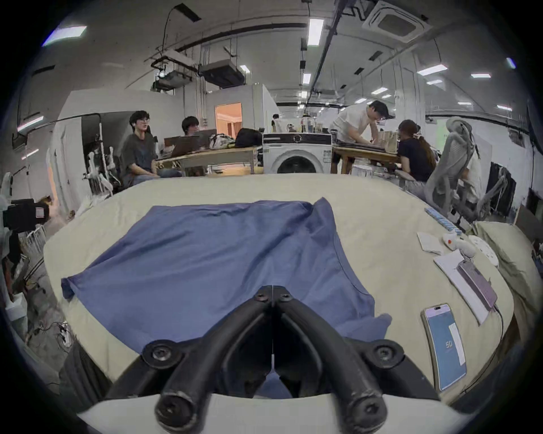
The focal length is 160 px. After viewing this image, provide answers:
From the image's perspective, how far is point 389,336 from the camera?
138 mm

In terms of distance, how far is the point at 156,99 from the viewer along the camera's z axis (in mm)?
3402

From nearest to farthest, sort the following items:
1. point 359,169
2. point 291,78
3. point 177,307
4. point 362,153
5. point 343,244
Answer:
point 177,307 → point 343,244 → point 362,153 → point 359,169 → point 291,78

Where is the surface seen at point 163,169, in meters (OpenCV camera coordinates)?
(-1.166, -0.512, 1.443)

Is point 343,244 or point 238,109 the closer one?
point 343,244

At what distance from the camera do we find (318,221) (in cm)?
36.3

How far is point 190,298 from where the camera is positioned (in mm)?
212

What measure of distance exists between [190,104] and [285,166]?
5.804 m

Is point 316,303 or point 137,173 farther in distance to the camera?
point 137,173

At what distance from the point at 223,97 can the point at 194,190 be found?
6214 millimetres

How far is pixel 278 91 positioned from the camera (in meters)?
6.277

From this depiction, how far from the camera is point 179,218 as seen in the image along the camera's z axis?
0.442m

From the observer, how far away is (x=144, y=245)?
1.032 ft

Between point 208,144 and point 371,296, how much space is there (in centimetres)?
167.0

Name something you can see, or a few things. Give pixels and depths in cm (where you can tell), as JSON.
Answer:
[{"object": "shirt", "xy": [219, 258], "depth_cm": 29.5}, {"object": "notebook", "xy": [459, 281]}, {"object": "pillow", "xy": [511, 264]}, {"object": "phone", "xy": [445, 345]}]

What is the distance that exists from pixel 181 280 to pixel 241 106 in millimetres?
6506

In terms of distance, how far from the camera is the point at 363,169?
193.9 cm

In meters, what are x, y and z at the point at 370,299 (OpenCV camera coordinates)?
(0.150, 0.125, 0.194)
